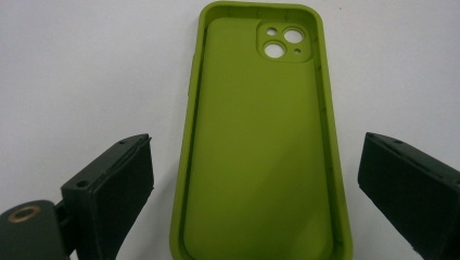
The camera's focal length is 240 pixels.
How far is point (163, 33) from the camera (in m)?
0.154
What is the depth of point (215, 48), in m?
0.148
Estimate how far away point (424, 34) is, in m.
0.156
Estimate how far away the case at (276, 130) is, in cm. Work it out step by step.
True span ≈ 7.7 cm
Opposite edges: (184, 130), (335, 130)
Span in pixels = 335 − 184 = 151 px
Depth = focal length × true span / span in pixels = 240 × 7.7 / 151 = 12.2 cm
